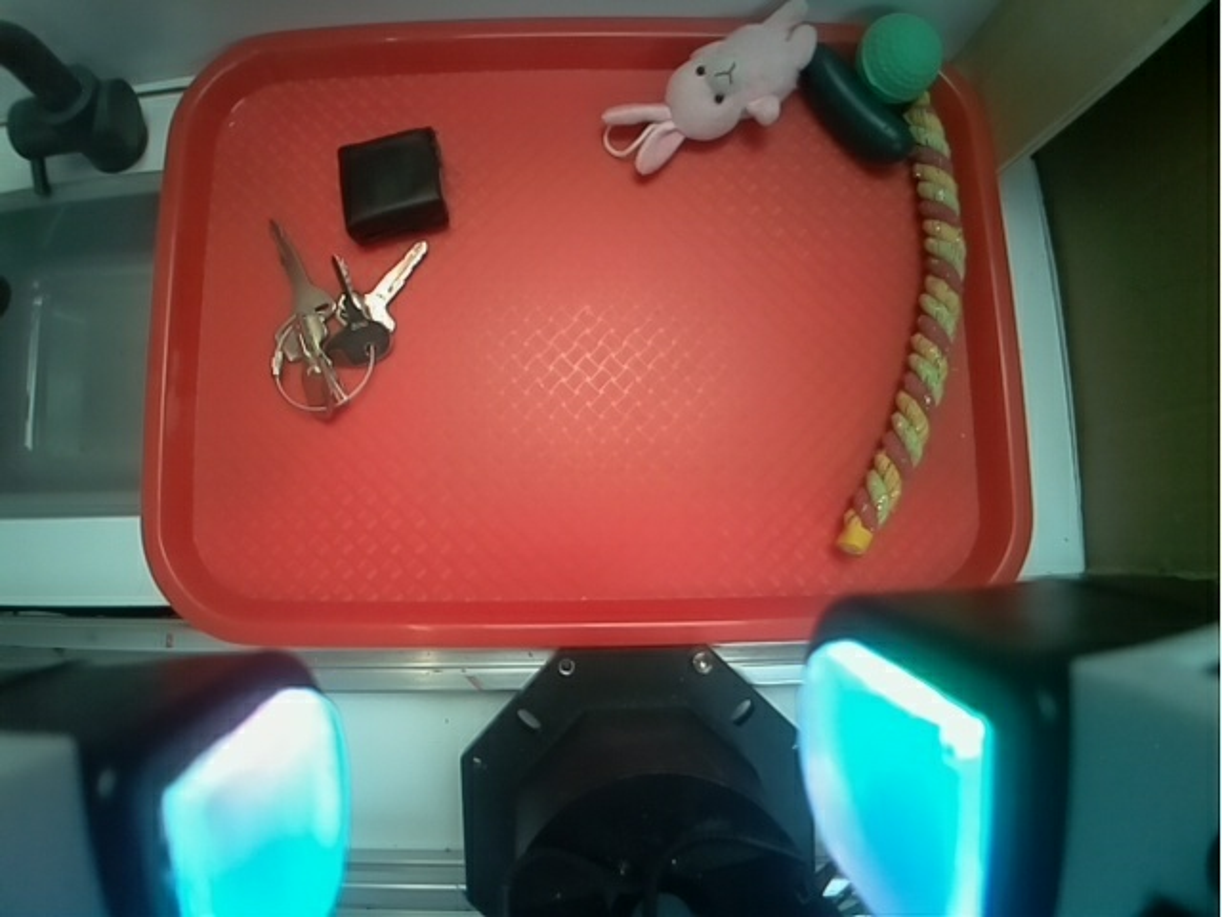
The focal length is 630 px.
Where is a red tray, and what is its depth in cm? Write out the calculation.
Pixel: (571, 554)
Edges: (151, 339), (1012, 328)
Size in pixels = sqrt((1012 - 151)^2 + (339 - 328)^2) = 861 px
Real size ≈ 41.1 cm
Distance from the camera = focal length * real size / size in pixels = 630 * 41.1 / 861 = 30.1 cm
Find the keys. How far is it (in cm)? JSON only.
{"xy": [358, 344], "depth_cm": 29.8}
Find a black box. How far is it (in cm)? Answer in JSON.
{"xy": [394, 184], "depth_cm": 28.4}
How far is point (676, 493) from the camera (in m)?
0.296
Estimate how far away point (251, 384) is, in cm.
29.7
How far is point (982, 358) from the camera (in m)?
0.299
